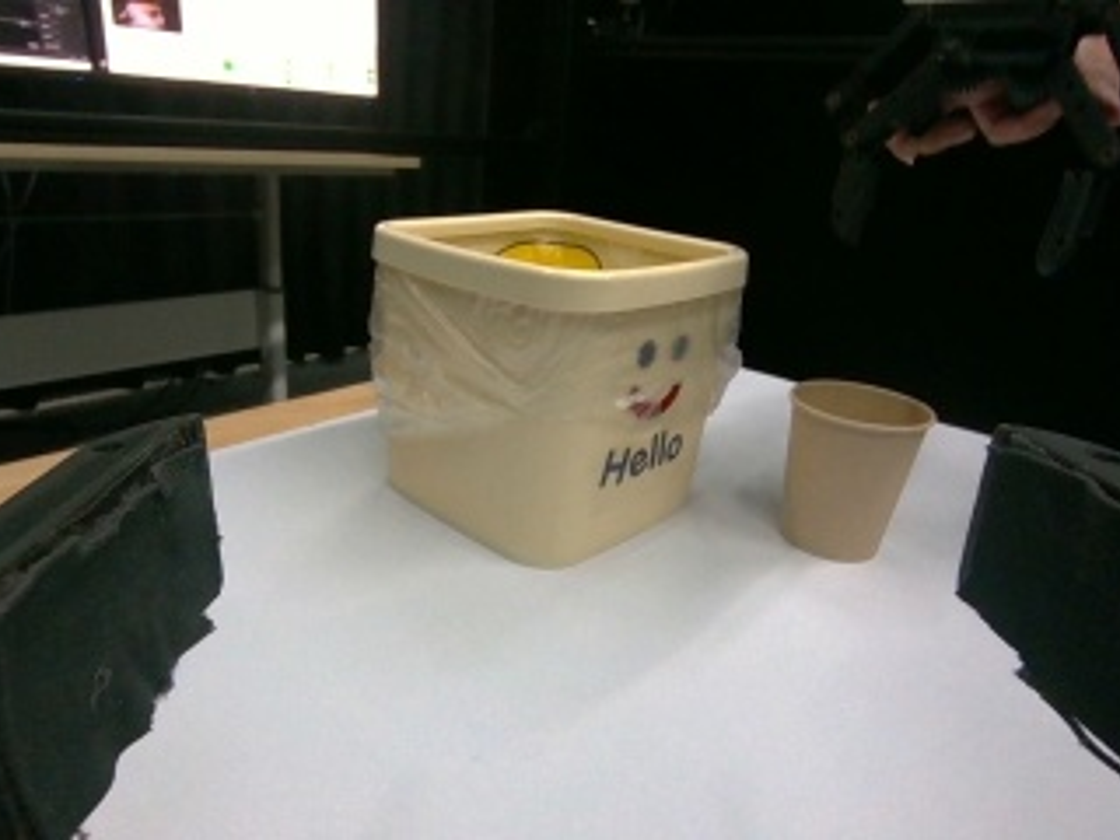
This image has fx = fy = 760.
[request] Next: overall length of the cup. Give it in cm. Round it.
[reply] 10 cm.
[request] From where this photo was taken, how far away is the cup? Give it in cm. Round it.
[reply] 38 cm.
